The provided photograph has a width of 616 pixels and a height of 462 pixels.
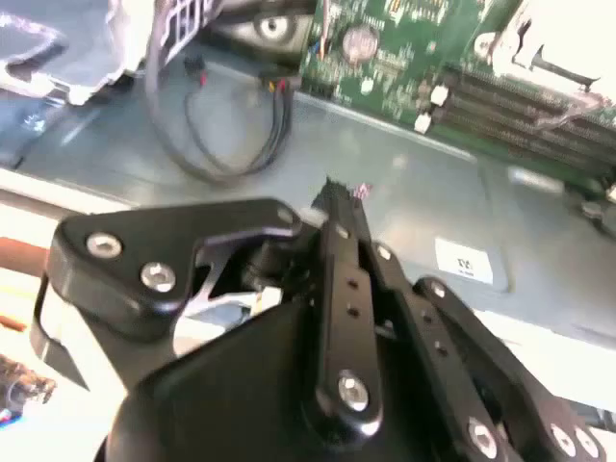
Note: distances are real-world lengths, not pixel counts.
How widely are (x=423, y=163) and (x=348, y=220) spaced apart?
0.108 meters

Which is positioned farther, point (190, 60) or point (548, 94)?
point (190, 60)

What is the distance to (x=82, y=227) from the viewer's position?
0.244ft

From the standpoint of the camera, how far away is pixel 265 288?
109mm

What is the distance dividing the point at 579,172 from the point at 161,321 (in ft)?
0.781

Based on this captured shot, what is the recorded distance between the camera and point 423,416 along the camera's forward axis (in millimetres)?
72

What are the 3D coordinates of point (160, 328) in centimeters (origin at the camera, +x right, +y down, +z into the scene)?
(-2.8, 1.9, 7.1)

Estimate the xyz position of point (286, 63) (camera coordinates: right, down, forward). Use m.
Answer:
(-0.011, -0.087, 0.199)

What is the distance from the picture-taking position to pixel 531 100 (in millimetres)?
184

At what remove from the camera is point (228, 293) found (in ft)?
0.342

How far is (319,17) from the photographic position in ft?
0.576

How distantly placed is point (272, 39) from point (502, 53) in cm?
10.8

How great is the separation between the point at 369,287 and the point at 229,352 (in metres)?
0.040

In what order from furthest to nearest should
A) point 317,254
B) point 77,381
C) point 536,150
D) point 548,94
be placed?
point 536,150 → point 548,94 → point 317,254 → point 77,381

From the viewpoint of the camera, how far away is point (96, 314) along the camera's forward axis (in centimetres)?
7.0

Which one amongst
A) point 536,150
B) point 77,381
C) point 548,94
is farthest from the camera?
point 536,150

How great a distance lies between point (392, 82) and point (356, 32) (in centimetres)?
3.0

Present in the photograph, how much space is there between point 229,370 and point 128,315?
0.021 m

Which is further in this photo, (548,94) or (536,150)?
(536,150)

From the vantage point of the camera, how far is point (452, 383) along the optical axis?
74 mm

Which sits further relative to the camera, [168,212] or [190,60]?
[190,60]

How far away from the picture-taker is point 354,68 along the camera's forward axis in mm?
189

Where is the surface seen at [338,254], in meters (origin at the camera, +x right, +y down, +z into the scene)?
(0.009, 0.007, 0.106)
